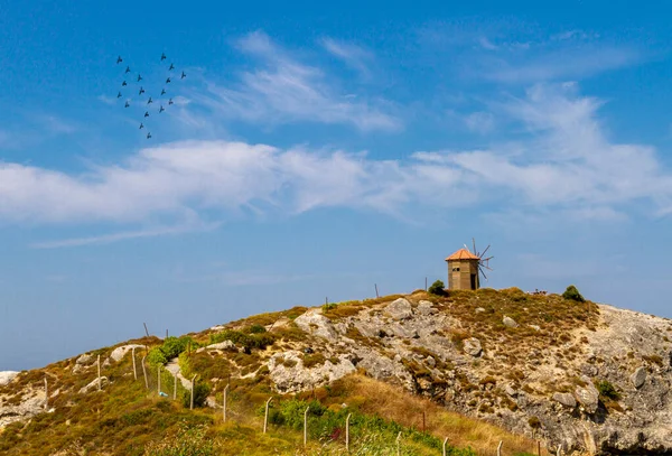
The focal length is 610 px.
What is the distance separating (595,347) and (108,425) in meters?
53.6

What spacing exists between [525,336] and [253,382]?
1423 inches

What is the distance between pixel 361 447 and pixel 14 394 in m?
45.9

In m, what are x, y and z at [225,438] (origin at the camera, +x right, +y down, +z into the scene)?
(-6.84, 13.06, 37.88)

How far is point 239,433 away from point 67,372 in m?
35.8

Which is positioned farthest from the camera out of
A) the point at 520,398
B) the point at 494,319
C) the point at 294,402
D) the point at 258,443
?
the point at 494,319

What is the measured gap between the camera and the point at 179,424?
132 ft

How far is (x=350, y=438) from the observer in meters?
40.3

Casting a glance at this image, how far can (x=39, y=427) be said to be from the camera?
168 ft

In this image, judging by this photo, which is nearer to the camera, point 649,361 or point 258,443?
point 258,443

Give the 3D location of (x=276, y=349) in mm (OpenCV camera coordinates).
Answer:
(-5764, 11636, 58750)

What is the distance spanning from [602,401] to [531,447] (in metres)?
16.7

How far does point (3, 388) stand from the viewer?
65.9 meters

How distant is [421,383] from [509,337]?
17220 mm

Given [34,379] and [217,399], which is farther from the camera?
[34,379]

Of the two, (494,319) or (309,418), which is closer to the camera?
(309,418)

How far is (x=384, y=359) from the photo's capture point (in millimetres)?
60438

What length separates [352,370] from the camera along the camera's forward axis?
55.5 meters

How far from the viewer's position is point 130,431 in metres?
40.8

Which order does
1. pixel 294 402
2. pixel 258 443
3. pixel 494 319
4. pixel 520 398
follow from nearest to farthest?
pixel 258 443 → pixel 294 402 → pixel 520 398 → pixel 494 319

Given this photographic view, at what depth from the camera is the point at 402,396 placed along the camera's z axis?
52.0 metres

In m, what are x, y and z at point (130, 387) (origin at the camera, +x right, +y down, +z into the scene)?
(-18.18, 14.07, 54.03)

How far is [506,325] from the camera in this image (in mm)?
75000
